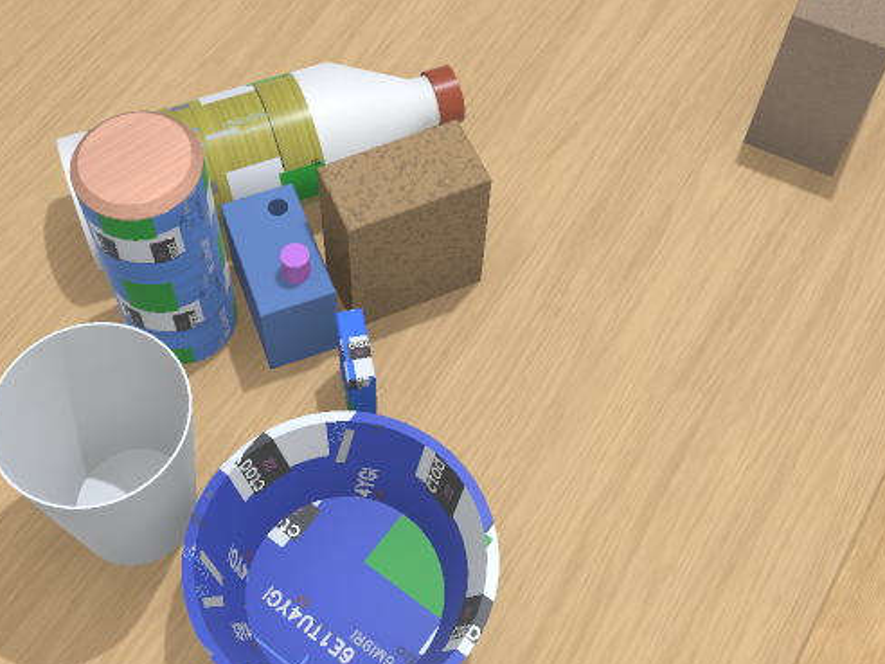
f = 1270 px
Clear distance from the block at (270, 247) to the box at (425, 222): 0.007 meters
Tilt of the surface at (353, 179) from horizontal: 0°
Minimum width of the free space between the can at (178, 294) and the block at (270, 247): 0.005 meters
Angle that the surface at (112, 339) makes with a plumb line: 6°
